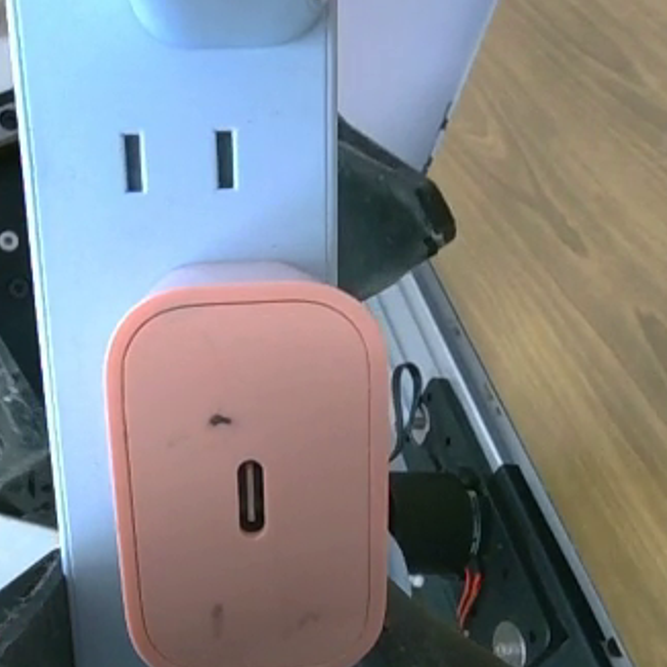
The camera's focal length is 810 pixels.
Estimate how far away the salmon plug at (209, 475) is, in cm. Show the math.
Real size ≈ 3.2 cm
Opposite edges: (113, 475), (387, 475)
Size in pixels = 387 - 113 = 274 px
Distance from the camera = focal length * real size / size in pixels = 810 * 3.2 / 274 = 9.5 cm
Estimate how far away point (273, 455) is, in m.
0.093
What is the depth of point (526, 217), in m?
0.445
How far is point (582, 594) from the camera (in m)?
0.392
